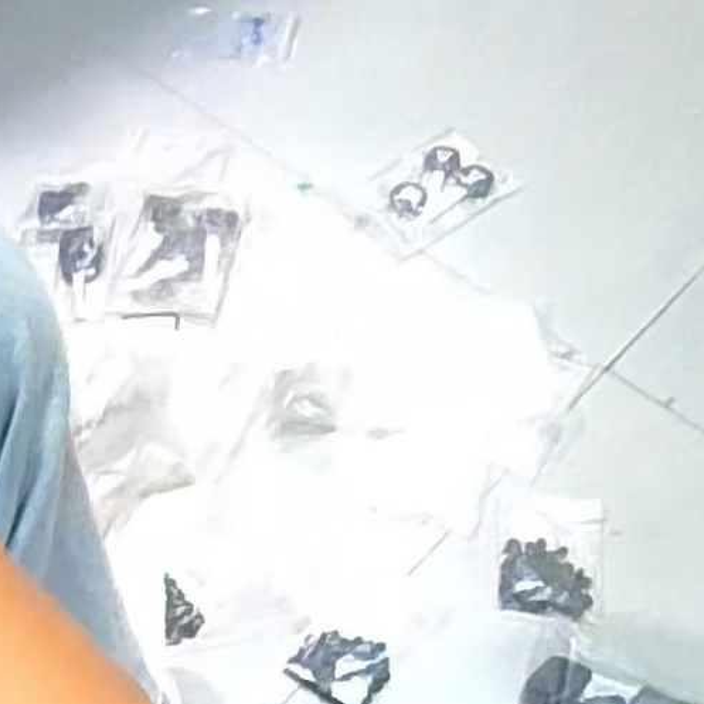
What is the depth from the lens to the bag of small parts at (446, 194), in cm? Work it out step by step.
Edges: (365, 230), (483, 154)
Actual size parallel to the image plane ≈ 12.1 cm
Size in pixels = sqrt((483 - 365)^2 + (230 - 154)^2) = 140 px
Focal length ≈ 1010 px
Distance from the camera = focal length * actual size / size in pixels = 1010 * 12.1 / 140 = 87.3 cm
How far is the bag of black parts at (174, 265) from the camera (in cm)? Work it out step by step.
Edges: (105, 311), (244, 207)
Actual size parallel to the image plane ≈ 14.5 cm
Size in pixels = sqrt((244 - 105)^2 + (311 - 207)^2) = 174 px
Distance from the camera = focal length * actual size / size in pixels = 1010 * 14.5 / 174 = 84.2 cm
